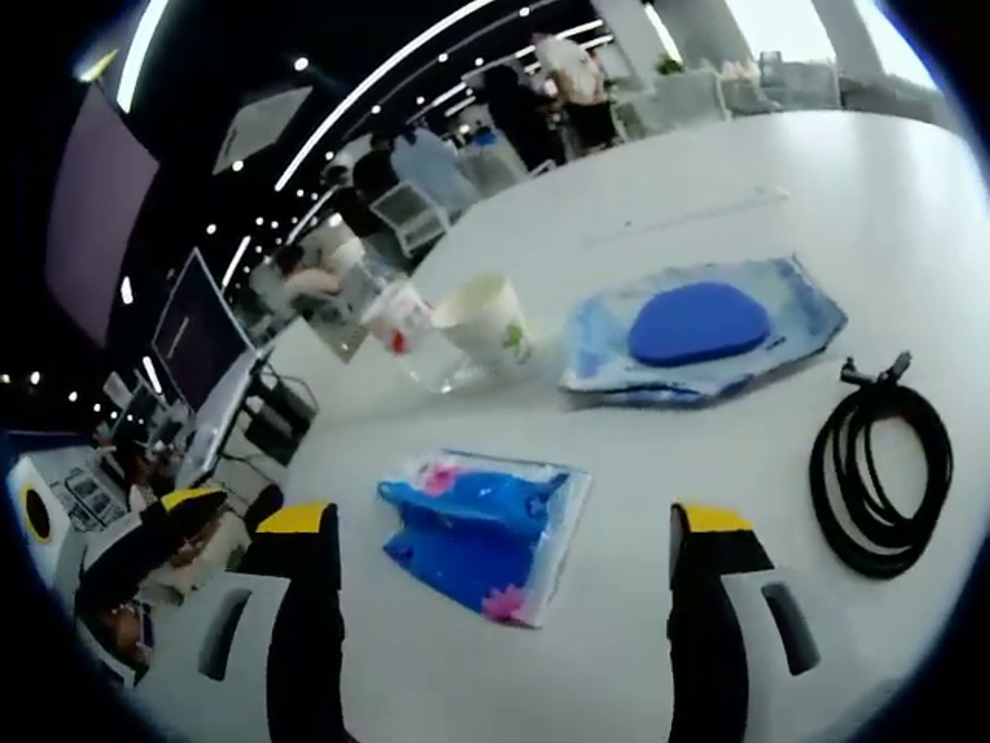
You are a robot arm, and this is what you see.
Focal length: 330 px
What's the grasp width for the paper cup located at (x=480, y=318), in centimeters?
6.1 centimeters.

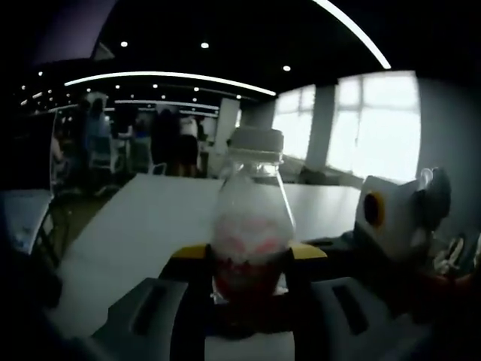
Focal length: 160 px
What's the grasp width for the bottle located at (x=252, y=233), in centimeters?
4.9 centimeters.

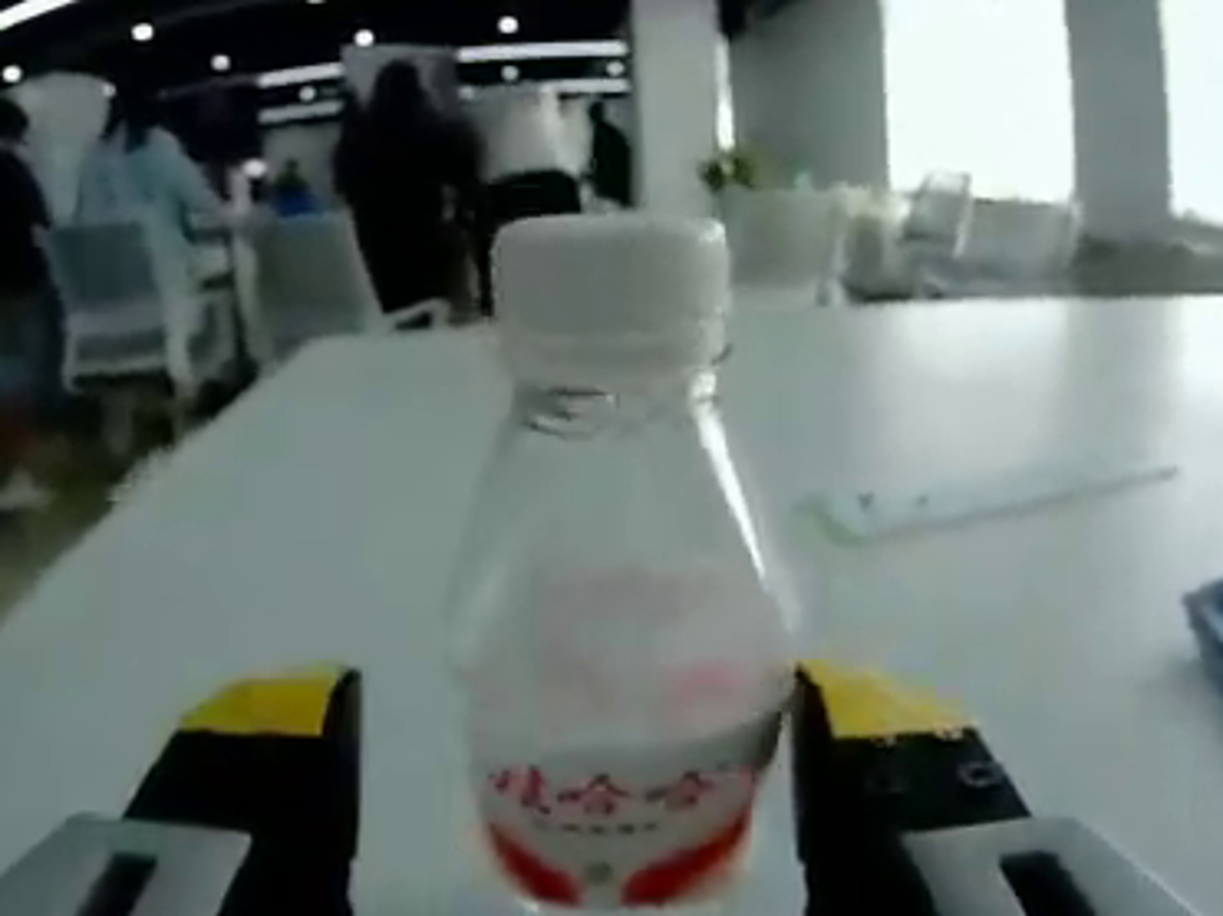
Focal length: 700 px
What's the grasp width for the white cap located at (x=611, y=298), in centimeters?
3.0 centimeters.

